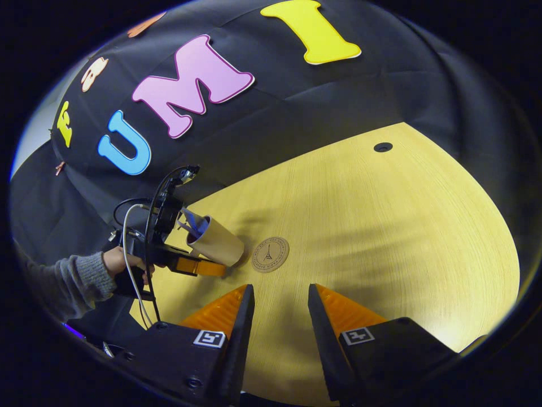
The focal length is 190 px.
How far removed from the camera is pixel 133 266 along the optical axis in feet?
0.718

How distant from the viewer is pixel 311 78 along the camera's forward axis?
0.370 meters

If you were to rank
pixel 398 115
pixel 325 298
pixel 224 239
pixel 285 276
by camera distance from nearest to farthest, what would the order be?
pixel 325 298, pixel 285 276, pixel 224 239, pixel 398 115

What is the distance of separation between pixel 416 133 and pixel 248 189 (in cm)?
58.6

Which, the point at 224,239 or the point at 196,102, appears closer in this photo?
the point at 224,239

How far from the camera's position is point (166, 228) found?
0.261 m

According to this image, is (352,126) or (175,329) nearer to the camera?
(175,329)

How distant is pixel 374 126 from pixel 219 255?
58.5 centimetres

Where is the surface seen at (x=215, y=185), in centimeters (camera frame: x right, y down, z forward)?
(-24.3, -9.0, 77.6)

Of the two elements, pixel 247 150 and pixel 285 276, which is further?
pixel 247 150

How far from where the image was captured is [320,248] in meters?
0.291

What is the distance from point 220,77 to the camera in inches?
14.79

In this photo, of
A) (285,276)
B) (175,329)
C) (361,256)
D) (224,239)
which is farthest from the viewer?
(224,239)

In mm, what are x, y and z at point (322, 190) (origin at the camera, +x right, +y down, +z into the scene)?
(119, -34, 405)

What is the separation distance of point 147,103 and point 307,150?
0.598m

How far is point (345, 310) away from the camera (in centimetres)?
9.4

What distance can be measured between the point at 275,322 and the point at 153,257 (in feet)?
0.728

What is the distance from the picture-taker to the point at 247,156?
621mm

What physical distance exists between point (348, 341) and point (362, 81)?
0.579 meters

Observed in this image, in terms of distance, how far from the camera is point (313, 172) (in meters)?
0.486

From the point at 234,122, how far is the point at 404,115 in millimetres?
541

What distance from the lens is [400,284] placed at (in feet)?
0.548

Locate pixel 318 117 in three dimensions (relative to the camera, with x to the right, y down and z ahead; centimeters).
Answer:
(13.6, -28.8, 47.1)
